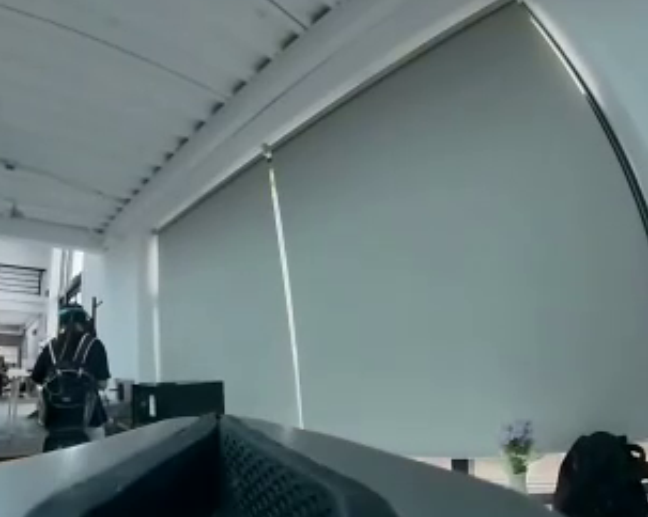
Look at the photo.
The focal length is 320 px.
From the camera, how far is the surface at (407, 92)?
Maybe 164 cm.
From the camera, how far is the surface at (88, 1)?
Maybe 107 cm.
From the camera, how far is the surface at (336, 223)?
Maybe 180 cm.
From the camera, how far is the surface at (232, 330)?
Maybe 217 cm.
